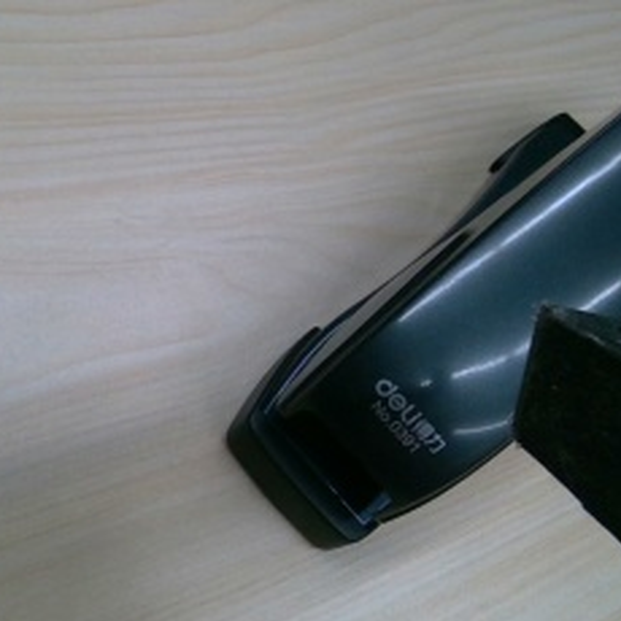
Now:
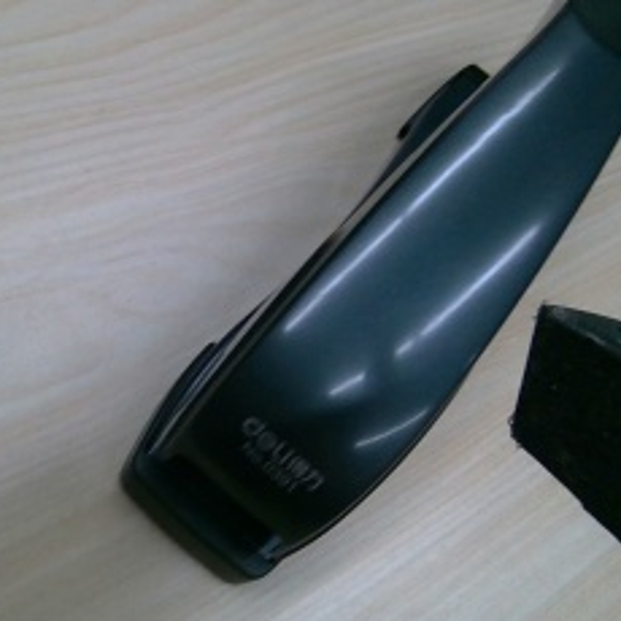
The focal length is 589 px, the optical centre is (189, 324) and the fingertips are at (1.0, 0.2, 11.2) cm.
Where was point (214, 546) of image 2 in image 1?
[315, 506]
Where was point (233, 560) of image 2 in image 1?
[331, 521]
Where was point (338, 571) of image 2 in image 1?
[417, 554]
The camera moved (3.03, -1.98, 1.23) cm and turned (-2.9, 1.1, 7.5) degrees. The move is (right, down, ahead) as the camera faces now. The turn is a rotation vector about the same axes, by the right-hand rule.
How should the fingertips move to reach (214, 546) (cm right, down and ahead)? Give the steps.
Match in image 1: (315, 506)
Lens distortion: small
With the camera's turn undone = (315, 506) rotated by (2.9, -1.1, -7.5) degrees = (322, 456)
Disparity in x = 322 - 214 = 108 px
Pixels from centre = 322 - 189 = 133 px
Depth = (focal length * move right - pixels from centre * move ahead) / disparity = (589 * 3.03 - 133 * 1.23) / 108 = (1784.67 - 163.59) / 108 = 1621.08 / 108 = 15.0 cm
Right of the camera = (x - centre x) * depth / focal length = (214 - 189) * 15.0 / 589 = 0.6 cm
Down from the camera = (y - centre y) * depth / focal length = (546 - 324) * 15.0 / 589 = 5.7 cm
From the fingertips = (right, down, depth) - fingertips = (0.6, 5.7, 15.0) - (1.0, 0.2, 11.2) = (-0.4, 5.5, 3.8) cm
If I closed now, would that point be between the fingertips? no
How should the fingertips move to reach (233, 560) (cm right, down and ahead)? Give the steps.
Match in image 1: (331, 521)
Lens distortion: small
With the camera's turn undone = (331, 521) rotated by (2.9, -1.1, -7.5) degrees = (339, 469)
Disparity in x = 339 - 233 = 106 px
Pixels from centre = 339 - 189 = 150 px
Depth = (focal length * move right - pixels from centre * move ahead) / disparity = (589 * 3.03 - 150 * 1.23) / 106 = (1784.67 - 184.5) / 106 = 1600.17 / 106 = 15.1 cm
Right of the camera = (x - centre x) * depth / focal length = (233 - 189) * 15.1 / 589 = 1.1 cm
Down from the camera = (y - centre y) * depth / focal length = (560 - 324) * 15.1 / 589 = 6.1 cm
From the fingertips = (right, down, depth) - fingertips = (1.1, 6.1, 15.1) - (1.0, 0.2, 11.2) = (0.1, 5.9, 3.9) cm
If I closed now, would that point be between the fingertips? no
